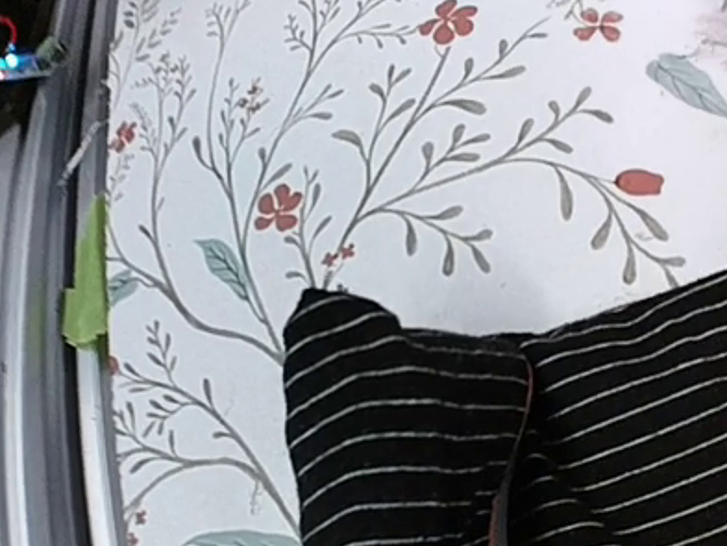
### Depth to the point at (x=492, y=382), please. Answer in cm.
approximately 10.5 centimetres

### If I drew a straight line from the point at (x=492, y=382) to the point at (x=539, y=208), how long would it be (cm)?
approximately 5.4 centimetres

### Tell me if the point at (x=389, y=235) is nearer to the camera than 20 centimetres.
yes

